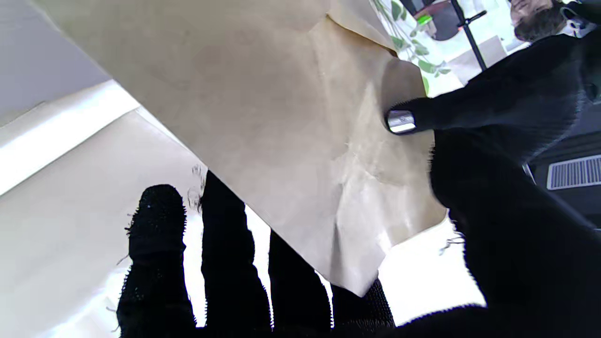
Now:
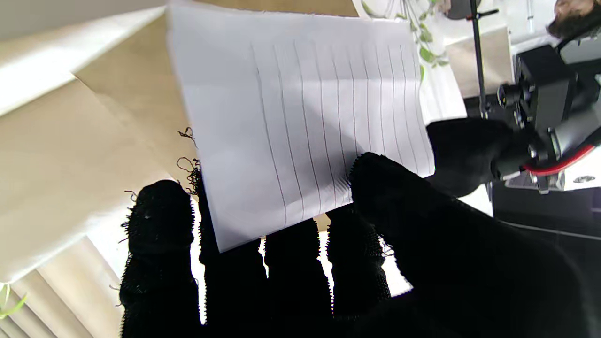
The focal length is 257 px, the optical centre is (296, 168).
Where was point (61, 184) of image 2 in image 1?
[80, 242]
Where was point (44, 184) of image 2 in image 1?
[64, 244]
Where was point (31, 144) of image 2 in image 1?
[51, 205]
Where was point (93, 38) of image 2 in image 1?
[107, 97]
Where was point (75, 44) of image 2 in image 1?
[91, 105]
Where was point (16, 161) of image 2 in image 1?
[36, 225]
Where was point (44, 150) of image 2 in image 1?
[64, 210]
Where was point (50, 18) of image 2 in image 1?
[65, 81]
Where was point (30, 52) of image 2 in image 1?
[50, 118]
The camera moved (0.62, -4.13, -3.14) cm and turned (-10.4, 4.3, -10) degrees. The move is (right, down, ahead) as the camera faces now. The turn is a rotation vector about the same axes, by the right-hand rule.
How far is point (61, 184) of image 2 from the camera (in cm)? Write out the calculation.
In image 1: (80, 242)
Lens distortion: small
Corrected for the turn = (80, 242) rotated by (10.4, -4.3, 10) degrees = (44, 156)
Parallax in y = 156 − 184 = -28 px
Pixels from centre = 156 − 168 = -12 px
Depth = (focal length × move down − pixels from centre × move ahead) / parallax = (257 × (-4.13) − (-12) × (-3.14)) / (-28) = (-1061.41 − 37.68) / (-28) = -1099.09 / (-28) = 39.3 cm
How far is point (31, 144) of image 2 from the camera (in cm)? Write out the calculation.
In image 1: (51, 205)
Lens distortion: small
Corrected for the turn = (51, 205) rotated by (10.4, -4.3, 10) degrees = (11, 111)
Parallax in y = 111 − 144 = -33 px
Pixels from centre = 111 − 168 = -57 px
Depth = (focal length × move down − pixels from centre × move ahead) / parallax = (257 × (-4.13) − (-57) × (-3.14)) / (-33) = (-1061.41 − 178.98) / (-33) = -1240.39 / (-33) = 37.6 cm
